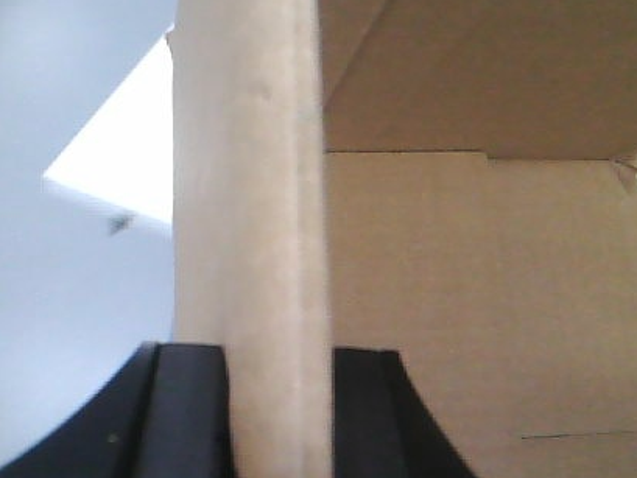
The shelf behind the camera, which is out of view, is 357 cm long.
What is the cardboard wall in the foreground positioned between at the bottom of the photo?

The cardboard wall is between the two dark gripper fingers.

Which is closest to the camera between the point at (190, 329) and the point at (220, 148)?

point at (220, 148)

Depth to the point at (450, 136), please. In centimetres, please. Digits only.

35.1

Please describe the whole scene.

A brown cardboard edge runs from top to bottom through the view, with more cardboard surfaces to its right. On the left is a blurry bluish-grey surface with a bright white patch and a small dark spot. Two dark gripper fingers reach in from the bottom.

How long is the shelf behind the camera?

It is 357 cm long.

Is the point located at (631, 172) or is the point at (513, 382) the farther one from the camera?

point located at (631, 172)

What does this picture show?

It shows a close-up view of brown cardboard with dark gripper fingers at the bottom edge and a blurry pale surface on the left.

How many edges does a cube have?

A cube has twelve edges.

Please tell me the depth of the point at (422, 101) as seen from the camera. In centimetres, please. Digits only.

31.9

